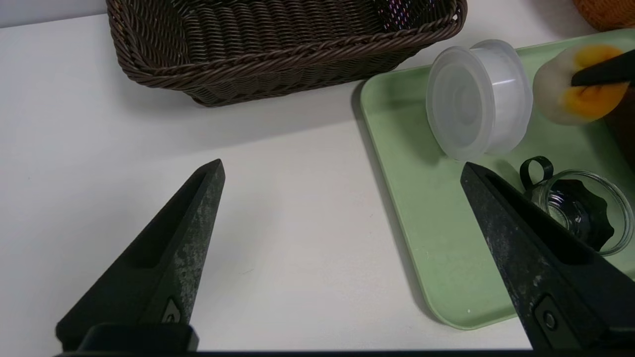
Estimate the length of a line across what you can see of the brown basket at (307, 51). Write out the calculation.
True span ≈ 26.7 cm
Edges: (116, 53), (416, 53)
Span in the image = 416 - 116 = 300 px
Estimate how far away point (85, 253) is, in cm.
29.6
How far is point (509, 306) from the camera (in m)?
0.288
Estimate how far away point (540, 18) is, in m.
0.413
